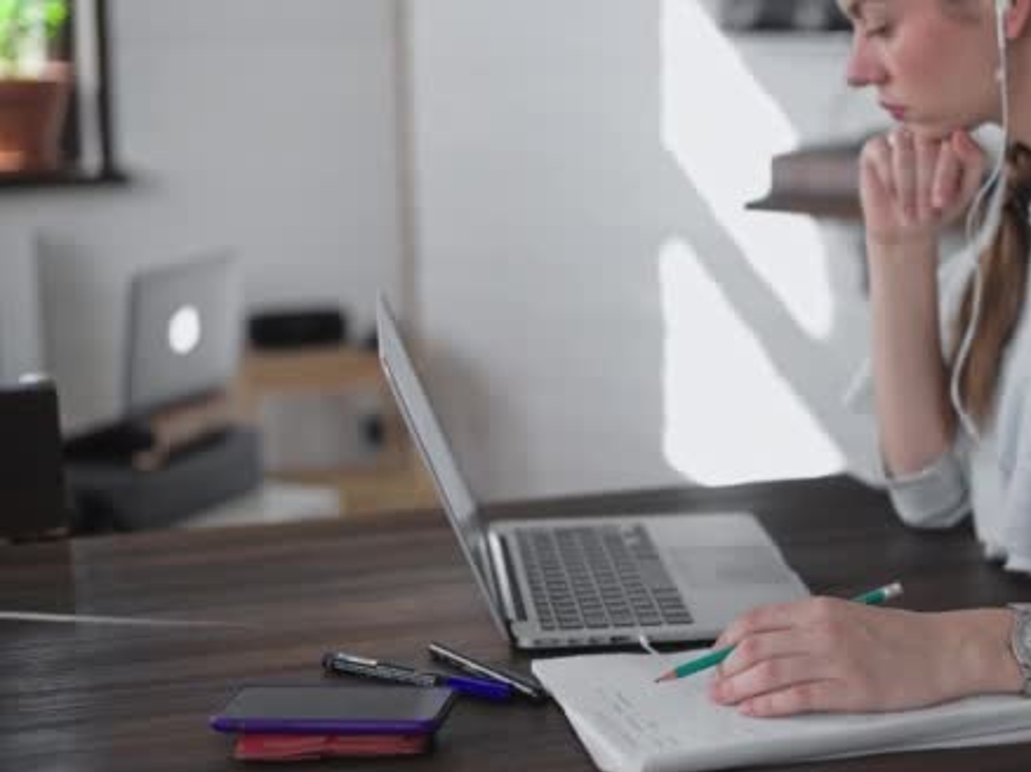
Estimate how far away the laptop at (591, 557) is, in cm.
141.3
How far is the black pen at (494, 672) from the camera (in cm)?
121.7
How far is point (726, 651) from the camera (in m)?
1.202
